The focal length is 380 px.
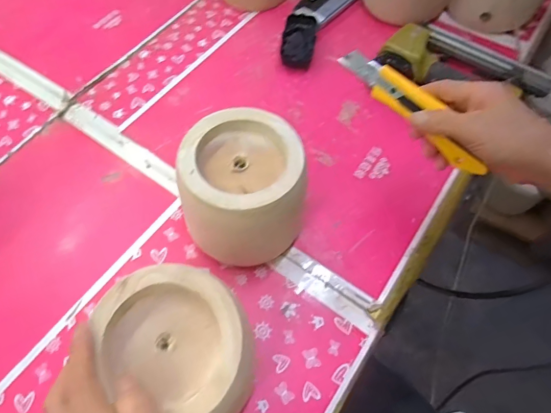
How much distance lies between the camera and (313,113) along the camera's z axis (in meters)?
0.572

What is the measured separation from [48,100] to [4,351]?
1.203 feet

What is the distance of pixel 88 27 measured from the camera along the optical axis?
641 mm

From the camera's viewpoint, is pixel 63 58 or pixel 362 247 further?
pixel 63 58

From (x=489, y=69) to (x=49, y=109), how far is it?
0.662 meters

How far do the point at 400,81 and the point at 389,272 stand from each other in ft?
0.697

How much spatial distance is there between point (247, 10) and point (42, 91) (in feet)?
1.246

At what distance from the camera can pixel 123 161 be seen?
0.503 m

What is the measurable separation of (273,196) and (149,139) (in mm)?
266

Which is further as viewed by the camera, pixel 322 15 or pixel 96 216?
pixel 322 15

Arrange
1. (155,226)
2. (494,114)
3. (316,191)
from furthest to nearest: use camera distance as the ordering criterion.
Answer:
1. (316,191)
2. (155,226)
3. (494,114)

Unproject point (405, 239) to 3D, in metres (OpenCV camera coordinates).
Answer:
(0.156, 0.040, 0.480)

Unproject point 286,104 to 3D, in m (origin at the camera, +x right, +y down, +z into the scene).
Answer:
(0.014, -0.155, 0.579)

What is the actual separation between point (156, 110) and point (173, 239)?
21.9cm

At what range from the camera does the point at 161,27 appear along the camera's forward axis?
2.119 feet

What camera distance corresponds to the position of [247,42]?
645 mm

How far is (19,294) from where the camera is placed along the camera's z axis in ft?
1.337

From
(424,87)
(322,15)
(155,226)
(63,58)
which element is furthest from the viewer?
(322,15)

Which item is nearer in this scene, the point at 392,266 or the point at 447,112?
the point at 447,112

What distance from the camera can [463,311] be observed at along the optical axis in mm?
1135

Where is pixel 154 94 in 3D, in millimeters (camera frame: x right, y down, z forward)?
(-189, -175, 570)

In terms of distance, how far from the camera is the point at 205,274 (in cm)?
29.7

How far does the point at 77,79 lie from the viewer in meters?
0.576
